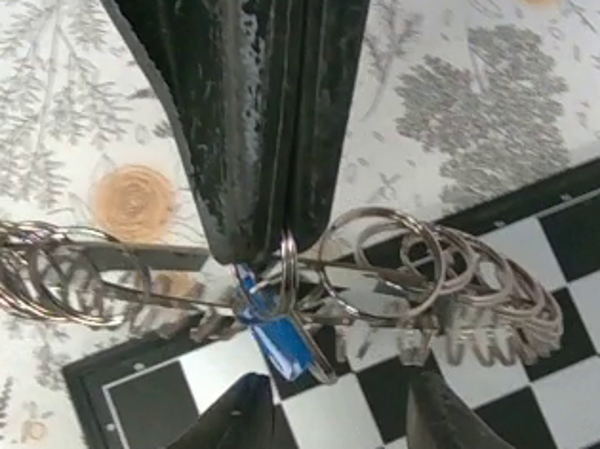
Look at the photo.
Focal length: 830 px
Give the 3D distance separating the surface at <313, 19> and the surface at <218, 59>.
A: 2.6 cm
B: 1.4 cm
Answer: B
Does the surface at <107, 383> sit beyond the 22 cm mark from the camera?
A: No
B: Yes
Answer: B
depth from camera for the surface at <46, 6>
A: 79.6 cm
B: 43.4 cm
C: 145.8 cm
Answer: B
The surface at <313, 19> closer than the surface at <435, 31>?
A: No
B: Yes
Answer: B
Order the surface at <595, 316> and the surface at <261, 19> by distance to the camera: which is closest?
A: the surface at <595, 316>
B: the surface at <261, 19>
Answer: B
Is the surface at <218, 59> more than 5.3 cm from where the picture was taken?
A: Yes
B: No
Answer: A
